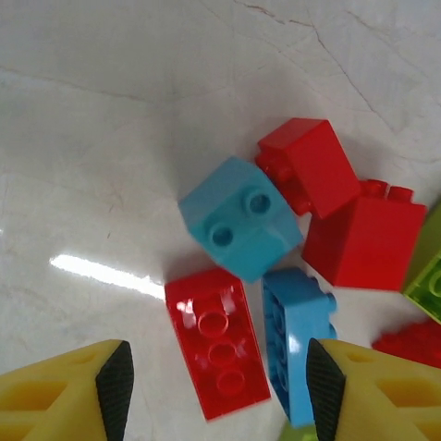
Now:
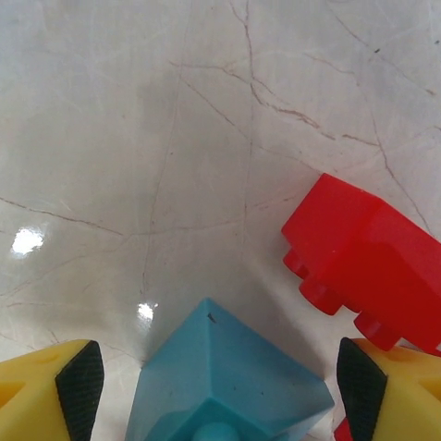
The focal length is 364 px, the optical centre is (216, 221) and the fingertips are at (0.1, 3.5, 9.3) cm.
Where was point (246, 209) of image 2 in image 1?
[234, 77]
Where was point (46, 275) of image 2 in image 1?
[104, 139]
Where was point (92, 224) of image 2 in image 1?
[133, 97]
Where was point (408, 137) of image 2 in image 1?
[329, 18]
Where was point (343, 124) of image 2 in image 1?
[288, 12]
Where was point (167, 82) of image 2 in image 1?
out of view
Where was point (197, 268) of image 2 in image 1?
[206, 123]
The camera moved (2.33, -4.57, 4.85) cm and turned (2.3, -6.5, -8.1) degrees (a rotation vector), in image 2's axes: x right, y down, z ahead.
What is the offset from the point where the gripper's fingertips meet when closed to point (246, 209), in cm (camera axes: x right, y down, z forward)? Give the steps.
Match in image 1: (234, 77)
Lens distortion: small
With the camera's turn undone = (234, 77) rotated by (-2.3, 6.5, 8.1) degrees = (294, 98)
Shift in y = 98 - 209 = -111 px
Pixels from centre = 98 - 221 = -123 px
Depth = (focal length * move down - pixels from centre * move ahead) / shift = (364 * (-4.57) - (-123) * 4.85) / (-111) = (-1663.48 - (-596.55)) / (-111) = -1066.93 / (-111) = 9.6 cm
Right of the camera = (x - centre x) * depth / focal length = (246 - 216) * 9.6 / 364 = 0.8 cm
Down from the camera = (y - centre y) * depth / focal length = (209 - 221) * 9.6 / 364 = -0.3 cm
Offset = (right, down, depth) - fingertips = (0.8, -0.3, 9.6) - (0.1, 3.5, 9.3) = (0.7, -3.8, 0.3) cm
Between the fingers? no
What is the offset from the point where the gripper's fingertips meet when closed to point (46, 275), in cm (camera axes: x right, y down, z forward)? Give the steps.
Match in image 1: (104, 139)
Lens distortion: small
With the camera's turn undone = (104, 139) rotated by (-2.3, 6.5, 8.1) degrees = (160, 145)
Shift in y = 145 - 275 = -130 px
Pixels from centre = 145 - 221 = -76 px
Depth = (focal length * move down - pixels from centre * move ahead) / shift = (364 * (-4.57) - (-76) * 4.85) / (-130) = (-1663.48 - (-368.6)) / (-130) = -1294.88 / (-130) = 10.0 cm
Right of the camera = (x - centre x) * depth / focal length = (46 - 216) * 10.0 / 364 = -4.7 cm
Down from the camera = (y - centre y) * depth / focal length = (275 - 221) * 10.0 / 364 = 1.5 cm
Offset = (right, down, depth) - fingertips = (-4.7, 1.5, 10.0) - (0.1, 3.5, 9.3) = (-4.8, -2.0, 0.7) cm
Between the fingers? maybe
